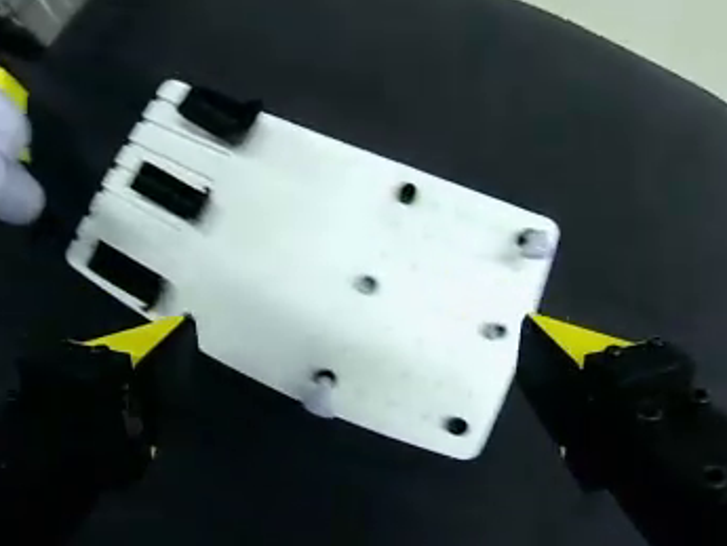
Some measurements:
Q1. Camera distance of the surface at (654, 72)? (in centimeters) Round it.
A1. 29

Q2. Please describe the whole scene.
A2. A white board with black rectangular slots at one end and several small round holes at the other lies at an angle on a dark surface. Two yellow-tipped gripper fingers reach in from the lower left and lower right. Part of another yellow and pale object shows at the left edge.

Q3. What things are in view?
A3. A white board with slots and holes, a dark surface, two yellow-tipped gripper fingers, and a partly visible yellow and pale object at the left edge.

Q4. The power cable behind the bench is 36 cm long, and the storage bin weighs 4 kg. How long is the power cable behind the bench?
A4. The power cable is 36 cm long.

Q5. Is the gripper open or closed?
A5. It is open.

